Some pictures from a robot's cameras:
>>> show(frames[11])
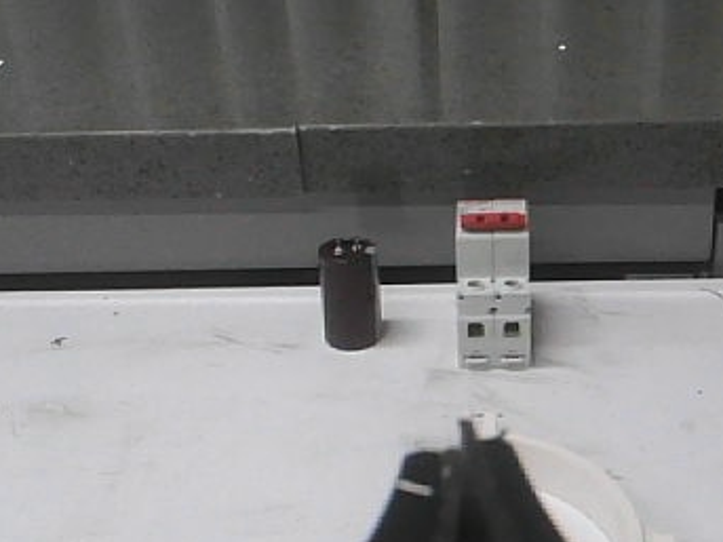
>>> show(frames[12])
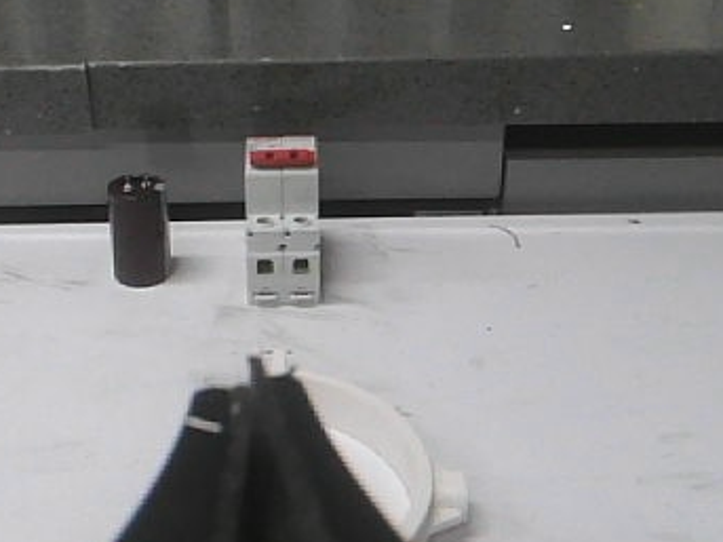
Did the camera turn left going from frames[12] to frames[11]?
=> Yes.
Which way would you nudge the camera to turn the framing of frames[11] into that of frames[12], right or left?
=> Right.
